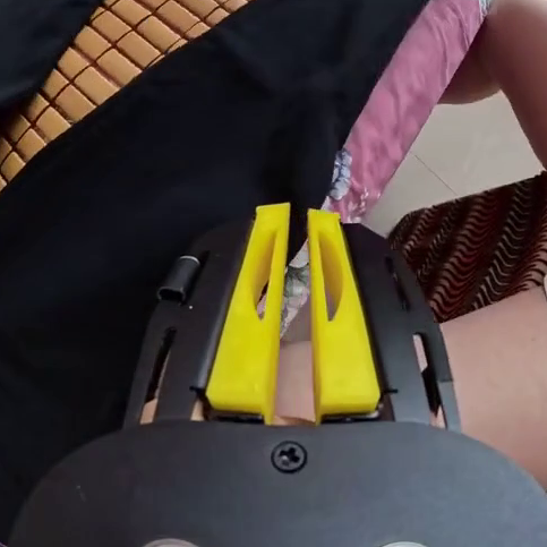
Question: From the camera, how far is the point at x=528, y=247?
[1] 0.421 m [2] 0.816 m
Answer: 1

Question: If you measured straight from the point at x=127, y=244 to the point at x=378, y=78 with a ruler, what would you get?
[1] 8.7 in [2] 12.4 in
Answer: 2

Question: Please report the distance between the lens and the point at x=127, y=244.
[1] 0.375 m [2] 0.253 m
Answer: 2

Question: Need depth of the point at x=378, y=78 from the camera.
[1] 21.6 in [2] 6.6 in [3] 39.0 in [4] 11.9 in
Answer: 4

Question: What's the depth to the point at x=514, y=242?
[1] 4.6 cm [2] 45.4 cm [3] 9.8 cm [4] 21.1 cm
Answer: 2

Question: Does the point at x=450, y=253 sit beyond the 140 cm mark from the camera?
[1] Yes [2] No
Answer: 2

